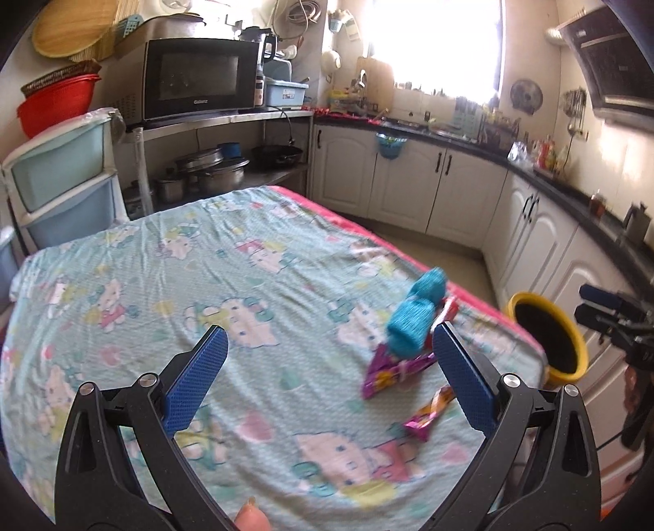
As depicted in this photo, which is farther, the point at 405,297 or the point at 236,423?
the point at 405,297

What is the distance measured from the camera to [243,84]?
66.3 cm

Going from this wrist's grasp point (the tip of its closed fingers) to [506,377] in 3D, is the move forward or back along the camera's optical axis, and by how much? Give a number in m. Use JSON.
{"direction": "back", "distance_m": 0.068}

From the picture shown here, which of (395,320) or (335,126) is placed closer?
(395,320)

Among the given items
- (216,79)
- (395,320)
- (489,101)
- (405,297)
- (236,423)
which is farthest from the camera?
(489,101)

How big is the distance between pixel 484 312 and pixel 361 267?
22.9cm

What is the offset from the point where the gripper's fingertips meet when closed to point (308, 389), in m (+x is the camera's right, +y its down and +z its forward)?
(-0.019, 0.102, 0.111)

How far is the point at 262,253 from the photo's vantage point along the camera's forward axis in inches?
17.09

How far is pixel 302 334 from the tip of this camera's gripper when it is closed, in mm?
185

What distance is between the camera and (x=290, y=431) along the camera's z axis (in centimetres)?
19.9

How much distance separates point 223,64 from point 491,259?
162.9 cm

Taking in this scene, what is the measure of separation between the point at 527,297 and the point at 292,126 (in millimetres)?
1590

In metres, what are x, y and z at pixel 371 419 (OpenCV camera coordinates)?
(0.046, 0.162, 0.216)

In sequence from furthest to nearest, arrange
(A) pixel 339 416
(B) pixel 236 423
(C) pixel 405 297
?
(C) pixel 405 297 → (A) pixel 339 416 → (B) pixel 236 423

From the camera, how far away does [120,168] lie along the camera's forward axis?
73.7 cm

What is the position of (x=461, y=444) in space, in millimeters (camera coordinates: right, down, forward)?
(144, 196, 184)

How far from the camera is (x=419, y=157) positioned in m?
1.351

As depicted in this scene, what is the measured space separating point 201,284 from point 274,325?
0.141 m

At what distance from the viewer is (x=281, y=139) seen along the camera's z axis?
157.0cm

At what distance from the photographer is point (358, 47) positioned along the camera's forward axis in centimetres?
149.2

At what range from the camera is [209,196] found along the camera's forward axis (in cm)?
92.3

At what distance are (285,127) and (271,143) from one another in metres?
0.160

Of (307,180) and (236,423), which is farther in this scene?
(307,180)

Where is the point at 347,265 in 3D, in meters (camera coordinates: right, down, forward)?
(0.036, 0.009, 0.429)

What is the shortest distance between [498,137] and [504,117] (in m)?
0.198

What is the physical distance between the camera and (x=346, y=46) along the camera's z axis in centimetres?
149.6

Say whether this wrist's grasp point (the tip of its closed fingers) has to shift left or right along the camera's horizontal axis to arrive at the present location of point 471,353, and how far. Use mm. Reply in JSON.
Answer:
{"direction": "right", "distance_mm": 56}
